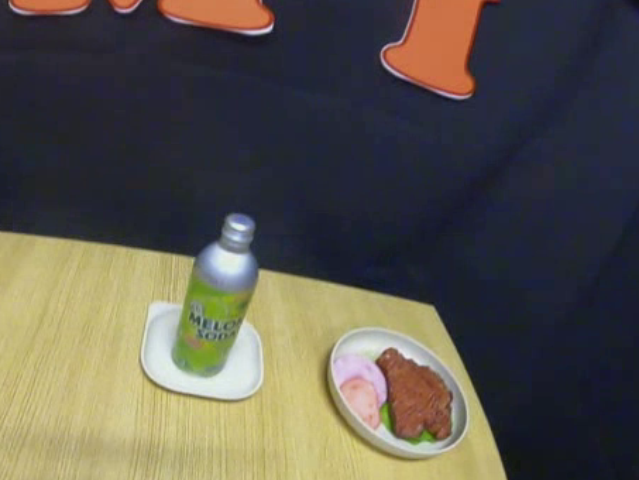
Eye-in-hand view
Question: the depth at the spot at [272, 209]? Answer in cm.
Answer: 73.0 cm

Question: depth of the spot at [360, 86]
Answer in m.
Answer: 0.647 m

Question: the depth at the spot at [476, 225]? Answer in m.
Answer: 0.804 m

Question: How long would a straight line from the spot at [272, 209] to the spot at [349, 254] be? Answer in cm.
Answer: 16.1 cm

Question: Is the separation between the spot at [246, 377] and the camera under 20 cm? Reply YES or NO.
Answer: NO

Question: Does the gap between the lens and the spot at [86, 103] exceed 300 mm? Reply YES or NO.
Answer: YES

